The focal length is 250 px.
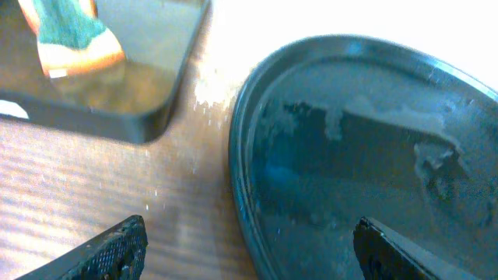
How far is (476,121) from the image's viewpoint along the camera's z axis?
11.42 inches

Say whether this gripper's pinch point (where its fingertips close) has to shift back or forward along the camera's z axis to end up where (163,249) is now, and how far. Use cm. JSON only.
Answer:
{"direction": "forward", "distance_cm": 5.0}

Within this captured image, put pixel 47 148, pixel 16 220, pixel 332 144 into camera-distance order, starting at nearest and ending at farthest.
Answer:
pixel 16 220 < pixel 47 148 < pixel 332 144

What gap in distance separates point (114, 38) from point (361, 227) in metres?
0.22

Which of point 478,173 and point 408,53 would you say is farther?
point 408,53

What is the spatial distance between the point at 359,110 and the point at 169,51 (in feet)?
0.64

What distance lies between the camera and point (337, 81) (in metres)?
0.27

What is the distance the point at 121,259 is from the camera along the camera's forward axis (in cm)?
8.0

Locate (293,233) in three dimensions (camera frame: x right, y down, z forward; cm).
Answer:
(2.8, 6.2, 16.7)

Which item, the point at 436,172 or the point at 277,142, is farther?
the point at 436,172

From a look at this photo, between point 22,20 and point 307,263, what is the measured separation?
0.996ft

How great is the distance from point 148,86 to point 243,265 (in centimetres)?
15.5

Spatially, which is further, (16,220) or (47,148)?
(47,148)

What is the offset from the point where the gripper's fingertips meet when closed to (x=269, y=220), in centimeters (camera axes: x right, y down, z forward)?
(1.3, 1.9, 7.3)

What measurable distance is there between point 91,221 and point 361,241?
143mm

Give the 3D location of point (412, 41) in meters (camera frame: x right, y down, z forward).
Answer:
(0.242, -0.149, 0.377)

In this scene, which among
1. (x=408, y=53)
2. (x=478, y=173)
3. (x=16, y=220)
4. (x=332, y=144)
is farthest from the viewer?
(x=408, y=53)

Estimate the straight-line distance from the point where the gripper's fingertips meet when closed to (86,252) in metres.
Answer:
0.05

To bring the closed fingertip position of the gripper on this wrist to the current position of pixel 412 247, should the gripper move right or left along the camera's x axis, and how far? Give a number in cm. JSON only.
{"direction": "right", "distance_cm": 4.6}

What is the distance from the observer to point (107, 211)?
150mm

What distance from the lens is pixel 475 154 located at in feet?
0.84

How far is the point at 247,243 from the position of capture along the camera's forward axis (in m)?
0.14

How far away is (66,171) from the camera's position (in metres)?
0.16

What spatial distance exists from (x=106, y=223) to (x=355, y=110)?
23.0cm

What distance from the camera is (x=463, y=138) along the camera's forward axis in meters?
0.27

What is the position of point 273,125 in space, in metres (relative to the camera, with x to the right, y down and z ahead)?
(0.019, -0.013, 0.216)

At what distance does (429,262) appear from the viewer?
0.06 metres
